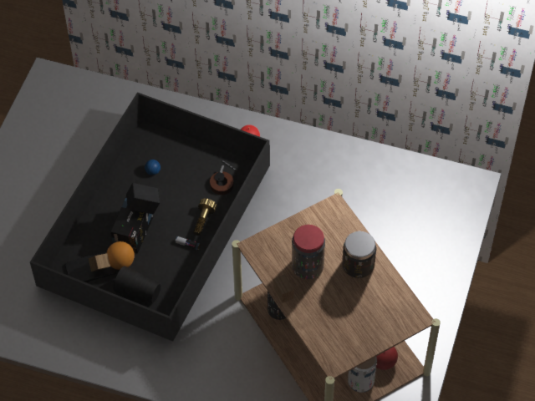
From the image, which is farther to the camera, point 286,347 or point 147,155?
point 147,155

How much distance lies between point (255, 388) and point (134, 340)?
339 mm

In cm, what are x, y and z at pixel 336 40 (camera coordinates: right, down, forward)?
(19.5, -45.2, 416.4)

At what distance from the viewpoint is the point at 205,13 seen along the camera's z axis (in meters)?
4.248

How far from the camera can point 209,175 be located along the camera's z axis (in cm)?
404.8

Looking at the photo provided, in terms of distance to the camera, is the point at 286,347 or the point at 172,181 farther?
the point at 172,181

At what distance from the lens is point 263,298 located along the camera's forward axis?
3.825m

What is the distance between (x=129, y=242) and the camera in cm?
387.3

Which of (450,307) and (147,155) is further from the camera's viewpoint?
(147,155)

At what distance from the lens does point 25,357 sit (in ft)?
12.283

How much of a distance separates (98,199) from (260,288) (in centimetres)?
52.5

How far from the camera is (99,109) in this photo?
4178 mm

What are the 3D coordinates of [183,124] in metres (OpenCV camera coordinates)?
(-0.232, -0.211, 4.078)

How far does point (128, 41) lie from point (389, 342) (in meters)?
1.476

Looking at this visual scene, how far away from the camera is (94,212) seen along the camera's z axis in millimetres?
3982

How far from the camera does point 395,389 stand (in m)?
3.687

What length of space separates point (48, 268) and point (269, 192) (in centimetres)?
65.2
